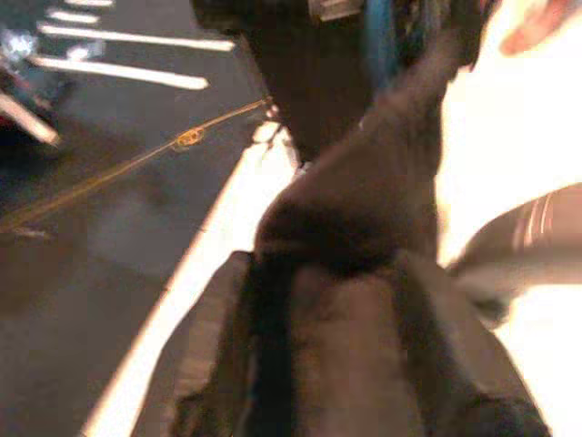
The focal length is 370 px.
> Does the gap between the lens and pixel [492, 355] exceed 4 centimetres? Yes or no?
Yes
